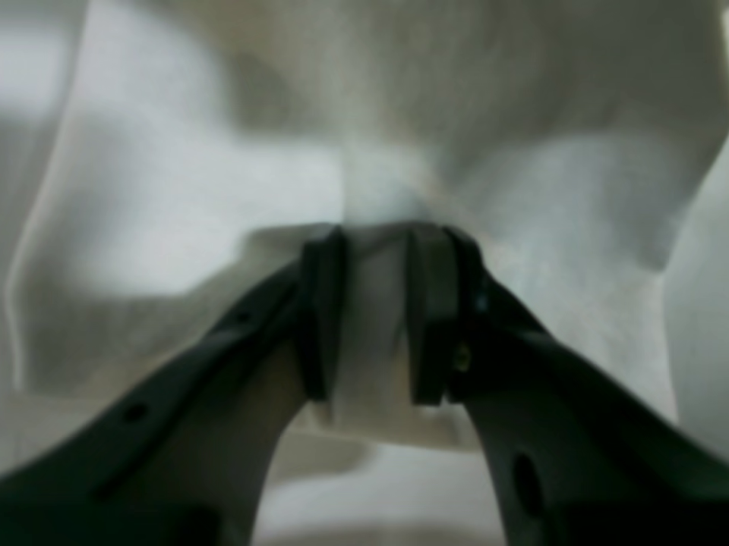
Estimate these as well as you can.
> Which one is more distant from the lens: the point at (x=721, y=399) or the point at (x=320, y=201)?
the point at (x=721, y=399)
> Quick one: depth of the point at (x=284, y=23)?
101 millimeters
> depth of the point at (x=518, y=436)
73 millimeters
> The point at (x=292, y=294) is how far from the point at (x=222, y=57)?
60 millimeters
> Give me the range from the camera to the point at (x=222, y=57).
101 millimeters
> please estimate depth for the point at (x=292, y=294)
91 millimeters
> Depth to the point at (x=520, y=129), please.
108 millimeters
